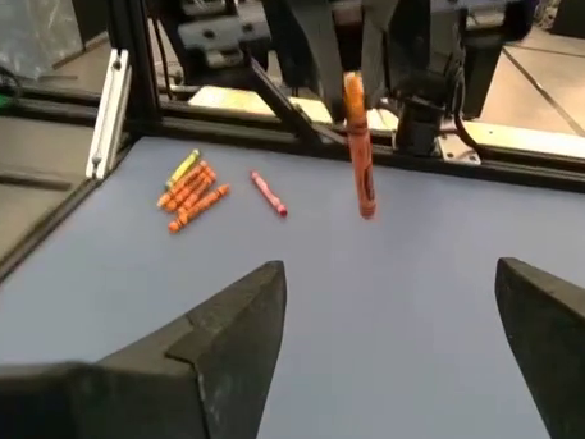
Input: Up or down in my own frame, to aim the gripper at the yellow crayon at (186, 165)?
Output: down
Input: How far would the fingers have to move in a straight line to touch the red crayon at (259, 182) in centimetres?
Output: 38.8
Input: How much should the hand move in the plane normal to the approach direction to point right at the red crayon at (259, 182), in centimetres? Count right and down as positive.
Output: [-11.5, 7.9]
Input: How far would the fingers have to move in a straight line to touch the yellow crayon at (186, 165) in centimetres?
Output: 42.3
